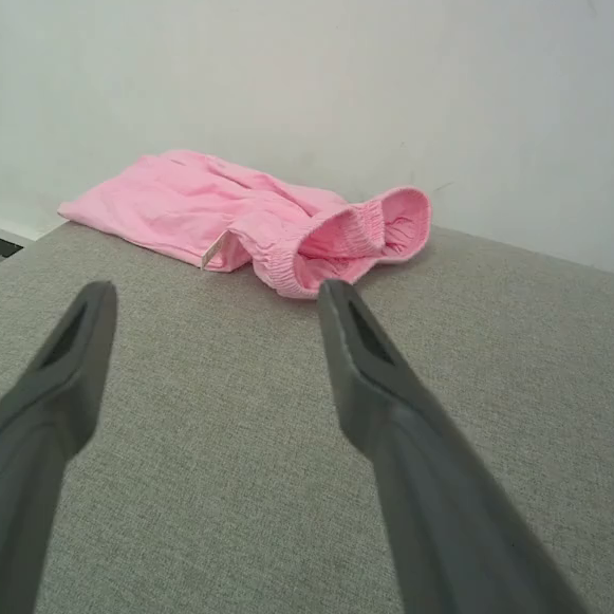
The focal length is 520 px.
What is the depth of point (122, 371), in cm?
31.7
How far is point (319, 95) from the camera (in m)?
0.690
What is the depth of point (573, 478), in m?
0.262
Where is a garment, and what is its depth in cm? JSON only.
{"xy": [189, 205], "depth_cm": 46.2}
